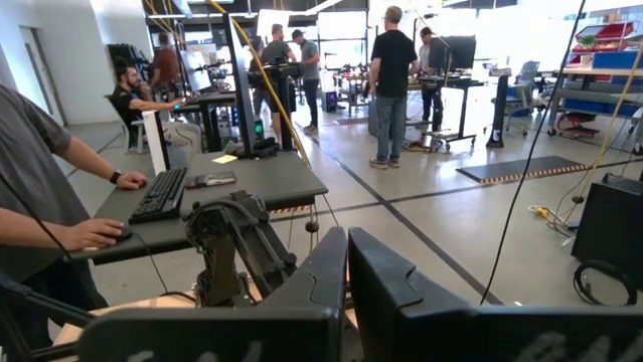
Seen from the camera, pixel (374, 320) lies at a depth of 0.08 m.
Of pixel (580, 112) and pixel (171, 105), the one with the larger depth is pixel (580, 112).
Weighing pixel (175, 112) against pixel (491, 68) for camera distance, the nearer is pixel (175, 112).
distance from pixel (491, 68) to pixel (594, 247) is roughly 3.15 m
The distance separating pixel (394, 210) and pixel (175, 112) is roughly 2.38 m.
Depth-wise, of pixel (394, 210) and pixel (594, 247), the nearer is pixel (594, 247).
